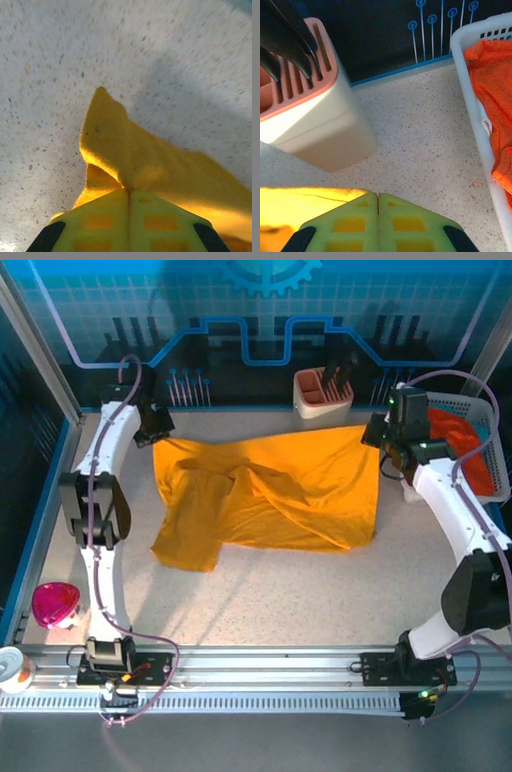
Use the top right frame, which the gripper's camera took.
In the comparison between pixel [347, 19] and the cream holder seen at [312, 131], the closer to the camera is the cream holder seen at [312, 131].
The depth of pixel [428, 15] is 0.37 metres.
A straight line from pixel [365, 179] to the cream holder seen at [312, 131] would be 0.15 metres long.
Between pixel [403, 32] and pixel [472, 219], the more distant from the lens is pixel [403, 32].
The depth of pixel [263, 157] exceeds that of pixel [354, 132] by 0.13 metres.
